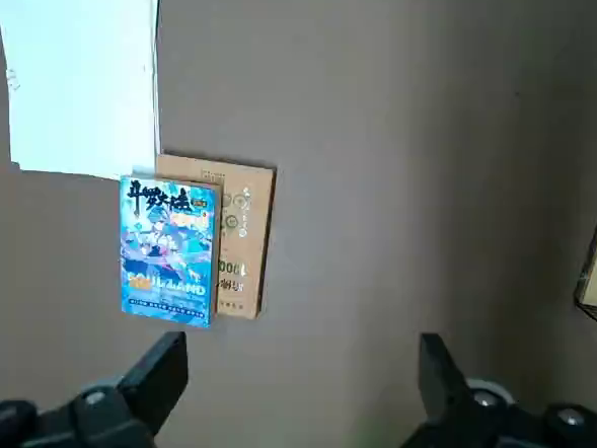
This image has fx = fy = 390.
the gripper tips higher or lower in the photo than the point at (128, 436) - Higher
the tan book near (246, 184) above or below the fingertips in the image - Above
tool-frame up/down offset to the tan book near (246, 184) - Up: 1.4 inches
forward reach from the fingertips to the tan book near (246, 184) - 16.1 inches
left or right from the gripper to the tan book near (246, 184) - Left
